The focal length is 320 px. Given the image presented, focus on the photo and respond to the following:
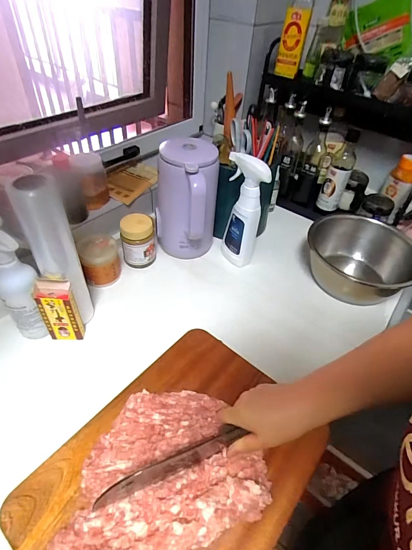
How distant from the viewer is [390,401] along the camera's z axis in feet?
1.20

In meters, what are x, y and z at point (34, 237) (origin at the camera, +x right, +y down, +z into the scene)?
(-0.271, -0.059, 0.506)

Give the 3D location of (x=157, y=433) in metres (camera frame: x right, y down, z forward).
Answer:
(-0.069, 0.227, 0.458)

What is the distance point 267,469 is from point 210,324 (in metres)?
0.32

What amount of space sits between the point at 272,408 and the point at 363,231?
23.58 inches

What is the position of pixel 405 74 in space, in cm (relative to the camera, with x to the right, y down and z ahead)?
(49.3, -49.4, 78.9)

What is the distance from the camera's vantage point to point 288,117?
39.09 inches

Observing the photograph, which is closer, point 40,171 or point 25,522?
point 25,522

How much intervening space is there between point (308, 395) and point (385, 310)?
434mm

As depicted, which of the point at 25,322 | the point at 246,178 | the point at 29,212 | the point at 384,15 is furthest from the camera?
the point at 384,15

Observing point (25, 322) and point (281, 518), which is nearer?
point (281, 518)

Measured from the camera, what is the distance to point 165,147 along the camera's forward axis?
0.66 metres

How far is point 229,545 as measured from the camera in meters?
0.40

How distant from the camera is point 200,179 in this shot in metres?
0.64

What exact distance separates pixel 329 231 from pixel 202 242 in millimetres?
338

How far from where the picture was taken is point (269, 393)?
414mm

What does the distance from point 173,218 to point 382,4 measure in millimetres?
760

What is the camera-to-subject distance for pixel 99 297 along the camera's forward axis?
701 mm

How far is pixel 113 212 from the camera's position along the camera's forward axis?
30.84 inches

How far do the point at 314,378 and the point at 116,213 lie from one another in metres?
0.60

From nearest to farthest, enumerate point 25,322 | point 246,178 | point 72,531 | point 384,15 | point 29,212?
point 72,531 → point 29,212 → point 25,322 → point 246,178 → point 384,15

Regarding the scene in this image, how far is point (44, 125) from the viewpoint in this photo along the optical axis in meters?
0.84

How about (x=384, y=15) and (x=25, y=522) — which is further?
(x=384, y=15)
